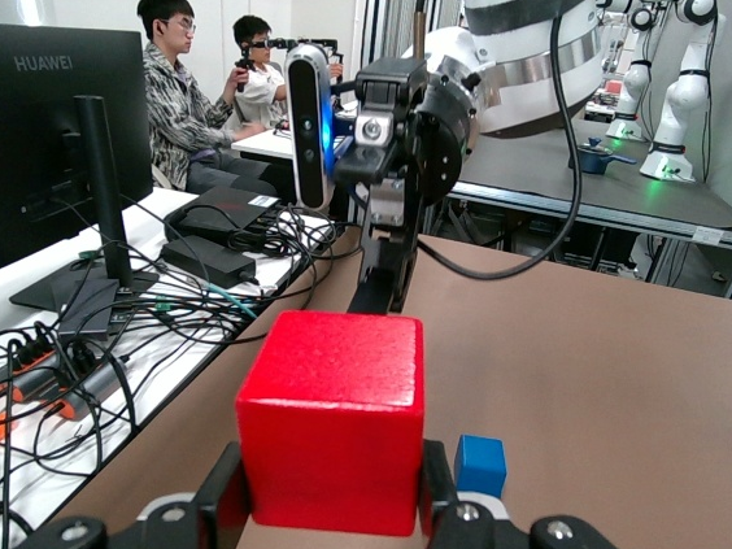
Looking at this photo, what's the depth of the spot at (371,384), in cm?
That's 13.4 centimetres.
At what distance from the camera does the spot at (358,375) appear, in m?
That's 0.137 metres.
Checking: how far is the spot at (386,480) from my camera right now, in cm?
Approximately 13.4 centimetres.
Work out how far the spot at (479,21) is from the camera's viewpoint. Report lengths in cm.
Approximately 35.8 centimetres.
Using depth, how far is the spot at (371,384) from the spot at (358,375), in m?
Estimated: 0.005 metres.
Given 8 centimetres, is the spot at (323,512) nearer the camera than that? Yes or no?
No.
